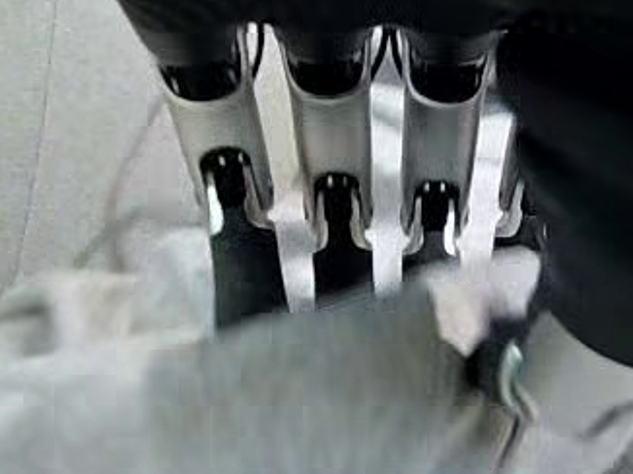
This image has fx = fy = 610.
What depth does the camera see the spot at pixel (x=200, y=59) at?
10.5 cm
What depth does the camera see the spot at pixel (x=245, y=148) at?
13.6 cm
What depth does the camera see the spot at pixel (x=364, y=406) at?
12.5 cm
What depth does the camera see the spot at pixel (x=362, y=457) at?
12.3 cm
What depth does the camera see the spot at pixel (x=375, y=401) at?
12.5 cm
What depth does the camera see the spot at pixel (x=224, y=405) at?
12.9 cm
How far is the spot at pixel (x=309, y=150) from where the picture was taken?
14.9 cm
